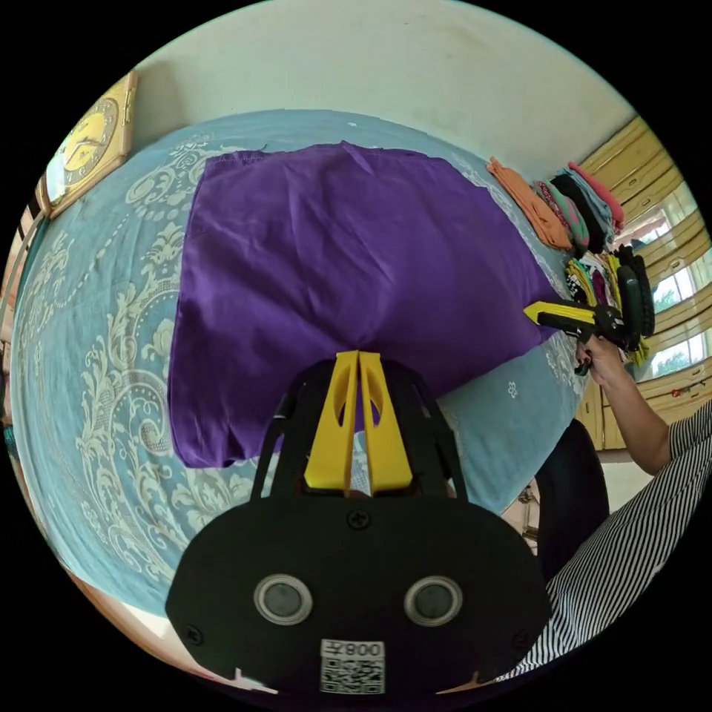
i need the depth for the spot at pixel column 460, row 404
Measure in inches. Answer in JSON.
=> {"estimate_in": 11.9}
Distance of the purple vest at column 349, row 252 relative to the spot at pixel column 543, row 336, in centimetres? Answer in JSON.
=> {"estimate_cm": 47.5}
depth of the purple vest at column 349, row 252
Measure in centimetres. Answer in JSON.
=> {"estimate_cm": 28.6}
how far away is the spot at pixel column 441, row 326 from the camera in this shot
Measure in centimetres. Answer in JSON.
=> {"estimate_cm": 30.0}
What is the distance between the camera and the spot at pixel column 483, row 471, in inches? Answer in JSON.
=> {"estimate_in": 11.2}
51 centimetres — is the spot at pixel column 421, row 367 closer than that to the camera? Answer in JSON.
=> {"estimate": true}
